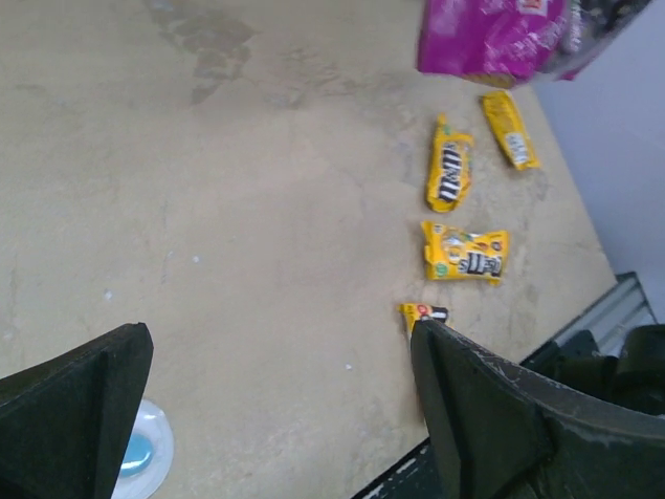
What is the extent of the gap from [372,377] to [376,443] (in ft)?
0.188

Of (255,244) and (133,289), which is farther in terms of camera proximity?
(255,244)

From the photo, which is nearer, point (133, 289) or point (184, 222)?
point (133, 289)

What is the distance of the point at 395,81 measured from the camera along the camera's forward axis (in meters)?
0.546

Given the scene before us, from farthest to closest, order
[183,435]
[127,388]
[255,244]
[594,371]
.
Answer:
[594,371] > [255,244] > [183,435] > [127,388]

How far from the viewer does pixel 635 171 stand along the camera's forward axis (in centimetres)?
69.0

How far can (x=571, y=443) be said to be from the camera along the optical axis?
6.6 cm

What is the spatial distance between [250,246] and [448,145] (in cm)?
28.9

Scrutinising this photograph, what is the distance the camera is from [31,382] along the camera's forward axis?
0.286ft

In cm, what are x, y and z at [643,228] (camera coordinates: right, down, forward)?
(47.1, -3.3, 70.8)

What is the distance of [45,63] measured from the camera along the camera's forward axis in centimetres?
32.4

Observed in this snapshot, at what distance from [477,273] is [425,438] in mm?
183

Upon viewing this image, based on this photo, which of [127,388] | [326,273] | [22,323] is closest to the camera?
[127,388]

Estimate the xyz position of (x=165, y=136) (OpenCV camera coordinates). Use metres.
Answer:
(-0.138, -0.093, 0.364)

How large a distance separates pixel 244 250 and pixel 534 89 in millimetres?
613

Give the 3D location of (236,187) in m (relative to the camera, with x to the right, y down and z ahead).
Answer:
(-0.085, -0.054, 0.389)

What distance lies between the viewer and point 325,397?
0.385 m

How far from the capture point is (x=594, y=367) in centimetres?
51.1

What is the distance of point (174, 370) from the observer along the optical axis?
0.321 meters

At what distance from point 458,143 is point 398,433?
0.341 meters

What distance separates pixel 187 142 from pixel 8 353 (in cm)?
20.5

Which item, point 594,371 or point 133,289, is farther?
point 594,371

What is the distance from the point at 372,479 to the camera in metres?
0.390
